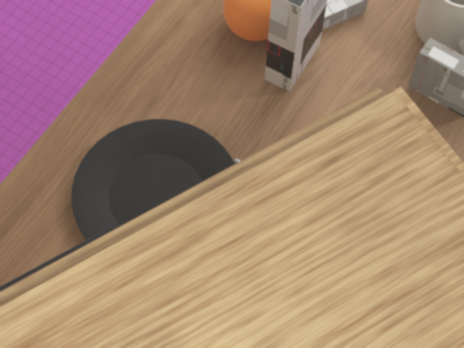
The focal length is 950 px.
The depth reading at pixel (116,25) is 2031 mm.
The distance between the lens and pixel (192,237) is 568 mm.
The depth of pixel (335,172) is 590 mm.
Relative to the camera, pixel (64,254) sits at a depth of 646 mm.
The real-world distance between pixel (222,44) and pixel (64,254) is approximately 626 mm.
